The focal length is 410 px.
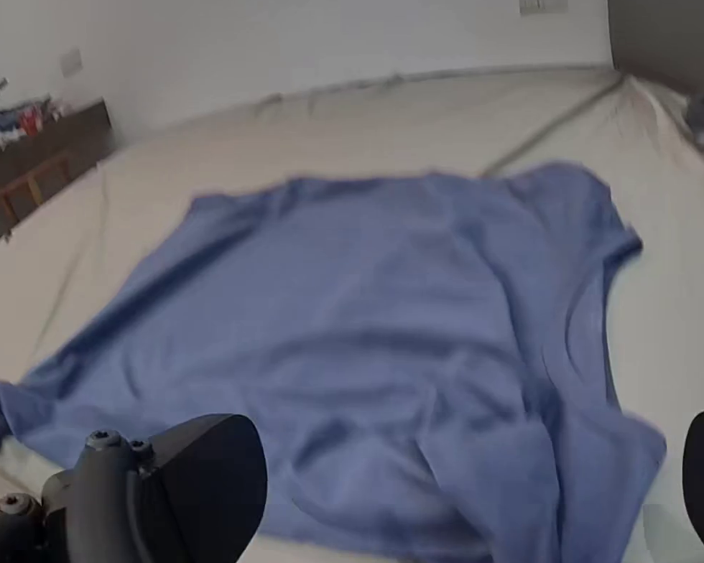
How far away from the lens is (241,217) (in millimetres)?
558

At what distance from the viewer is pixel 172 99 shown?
5.313 feet

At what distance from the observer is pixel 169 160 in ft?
3.542

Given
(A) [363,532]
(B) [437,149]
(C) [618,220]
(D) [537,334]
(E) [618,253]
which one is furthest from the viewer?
(B) [437,149]

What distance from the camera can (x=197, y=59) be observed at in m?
1.487

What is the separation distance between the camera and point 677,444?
0.564 feet

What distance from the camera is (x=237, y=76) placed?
58.87 inches

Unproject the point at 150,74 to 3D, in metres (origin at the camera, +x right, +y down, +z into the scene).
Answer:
(-0.964, -0.855, 1.569)

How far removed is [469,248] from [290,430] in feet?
0.723

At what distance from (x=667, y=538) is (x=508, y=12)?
1503 mm

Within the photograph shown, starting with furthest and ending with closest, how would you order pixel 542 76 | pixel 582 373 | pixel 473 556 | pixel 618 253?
pixel 542 76, pixel 618 253, pixel 582 373, pixel 473 556

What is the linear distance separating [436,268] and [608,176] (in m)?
0.286

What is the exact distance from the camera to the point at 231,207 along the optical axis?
58.7 cm

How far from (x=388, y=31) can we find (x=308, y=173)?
3.036 ft

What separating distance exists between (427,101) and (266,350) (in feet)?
2.792

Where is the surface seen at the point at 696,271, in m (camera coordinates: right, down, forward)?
(0.292, 0.000, 0.262)

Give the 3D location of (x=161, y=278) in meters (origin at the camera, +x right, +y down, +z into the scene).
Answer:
(-0.232, 0.003, 0.471)

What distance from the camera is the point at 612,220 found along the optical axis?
334 mm

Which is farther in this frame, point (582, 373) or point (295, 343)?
point (295, 343)

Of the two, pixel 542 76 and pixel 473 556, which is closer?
pixel 473 556

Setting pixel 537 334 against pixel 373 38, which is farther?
pixel 373 38

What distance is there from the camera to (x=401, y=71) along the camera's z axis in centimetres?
134.9

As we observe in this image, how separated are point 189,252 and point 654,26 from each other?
3.852 feet
